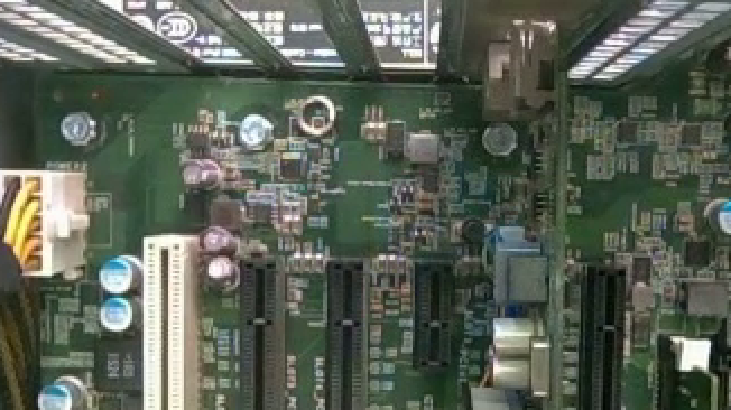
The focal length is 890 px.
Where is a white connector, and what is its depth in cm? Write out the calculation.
Position in the image: (61, 222)
Edges: (41, 171), (41, 276)
Size in the image = 276 - 171 = 105 px
Actual size ≈ 2.2 cm
Depth = focal length * actual size / size in the image = 890 * 2.2 / 105 = 18.6 cm
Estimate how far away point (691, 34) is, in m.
0.145
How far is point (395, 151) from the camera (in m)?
0.212
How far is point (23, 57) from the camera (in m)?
0.186
